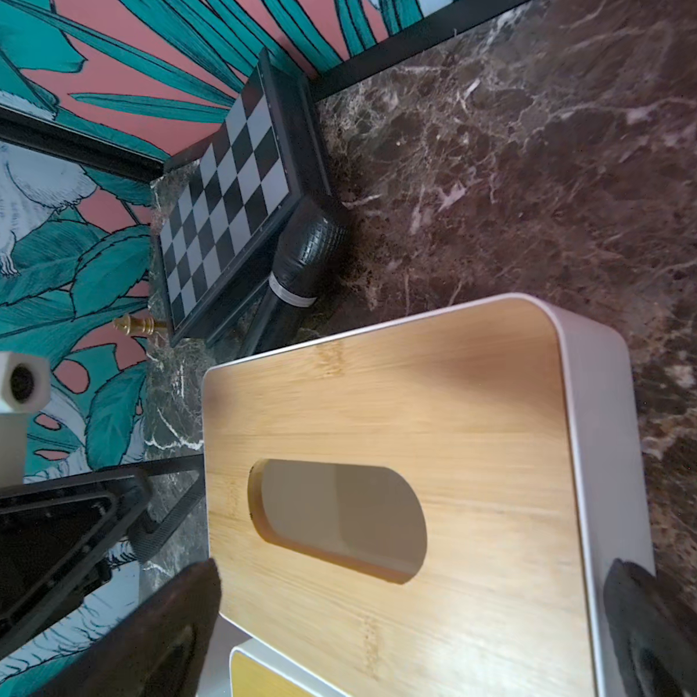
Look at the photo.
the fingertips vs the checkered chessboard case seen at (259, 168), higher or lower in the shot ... lower
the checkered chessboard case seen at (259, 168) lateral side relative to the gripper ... left
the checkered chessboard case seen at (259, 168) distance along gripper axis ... 26.1 cm
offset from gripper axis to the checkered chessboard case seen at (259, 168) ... left: 11.5 cm; up: 7.6 cm
